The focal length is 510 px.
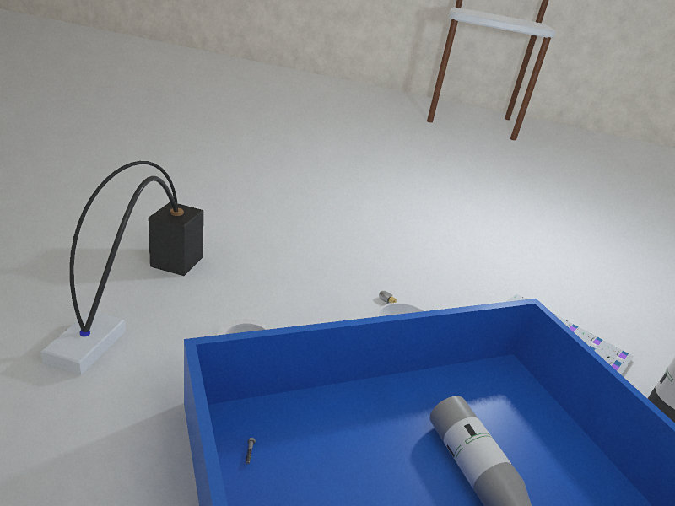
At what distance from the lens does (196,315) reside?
89.9 centimetres

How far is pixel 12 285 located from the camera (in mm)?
894

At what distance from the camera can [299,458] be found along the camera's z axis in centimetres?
67.7

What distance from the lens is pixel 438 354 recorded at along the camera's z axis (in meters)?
0.860

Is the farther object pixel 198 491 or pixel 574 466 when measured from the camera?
pixel 574 466

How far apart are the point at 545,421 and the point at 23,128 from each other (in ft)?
5.214

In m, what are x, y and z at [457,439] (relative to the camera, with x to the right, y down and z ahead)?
(0.163, 0.253, 0.686)

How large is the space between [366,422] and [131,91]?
5.806ft

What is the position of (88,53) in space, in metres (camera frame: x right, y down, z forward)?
(-1.200, -0.960, 2.437)

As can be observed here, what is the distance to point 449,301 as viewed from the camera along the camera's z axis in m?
1.064

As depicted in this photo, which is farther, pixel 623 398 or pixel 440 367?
pixel 440 367

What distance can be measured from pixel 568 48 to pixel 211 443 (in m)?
2.660

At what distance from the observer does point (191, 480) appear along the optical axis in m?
0.629

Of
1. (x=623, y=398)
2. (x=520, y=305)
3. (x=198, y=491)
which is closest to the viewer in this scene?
(x=198, y=491)

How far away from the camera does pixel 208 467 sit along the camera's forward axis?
51.5 centimetres

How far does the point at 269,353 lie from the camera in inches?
28.35

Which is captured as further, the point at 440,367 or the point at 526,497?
the point at 440,367

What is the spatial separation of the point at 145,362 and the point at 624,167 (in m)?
2.121

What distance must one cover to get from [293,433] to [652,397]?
0.614 meters

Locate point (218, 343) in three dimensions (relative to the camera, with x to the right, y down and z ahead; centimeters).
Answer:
(-16.0, 12.1, 67.7)

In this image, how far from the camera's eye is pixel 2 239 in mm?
1007

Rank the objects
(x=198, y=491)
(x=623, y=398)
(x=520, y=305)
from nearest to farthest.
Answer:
1. (x=198, y=491)
2. (x=623, y=398)
3. (x=520, y=305)

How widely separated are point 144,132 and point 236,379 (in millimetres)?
1180
